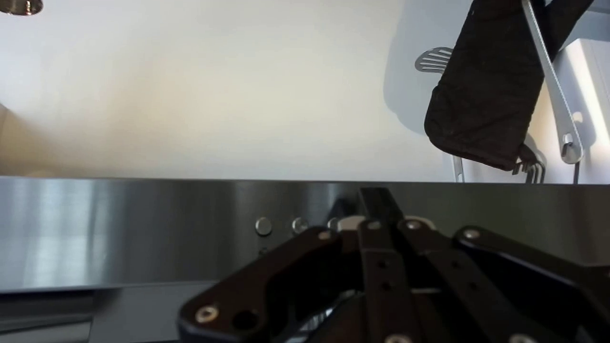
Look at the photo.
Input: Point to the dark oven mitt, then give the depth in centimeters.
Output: [486, 86], 52 cm
